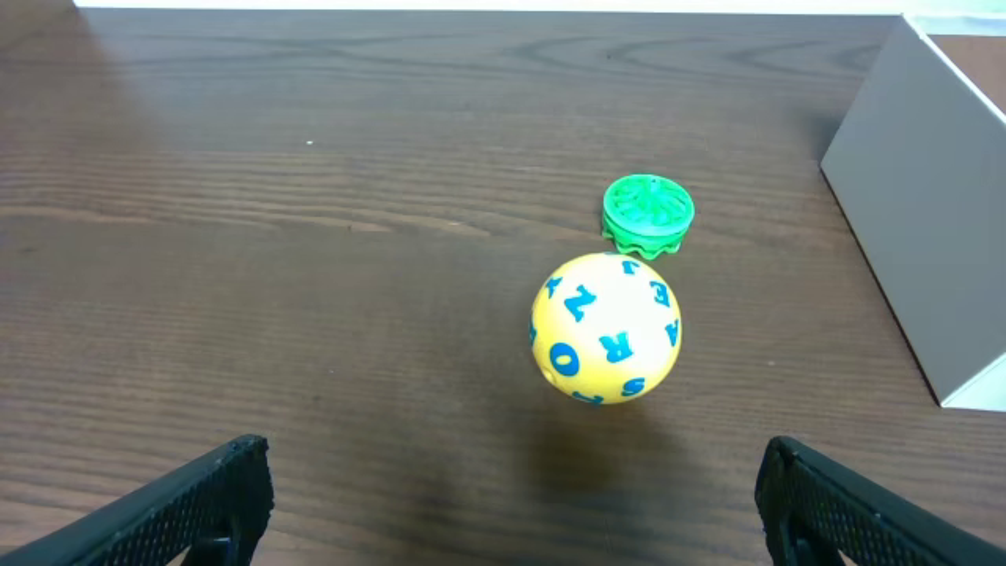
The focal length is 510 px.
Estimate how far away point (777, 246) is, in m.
0.304
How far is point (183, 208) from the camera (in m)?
0.339
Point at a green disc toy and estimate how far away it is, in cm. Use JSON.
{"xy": [645, 213], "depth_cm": 29.2}
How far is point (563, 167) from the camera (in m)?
0.359
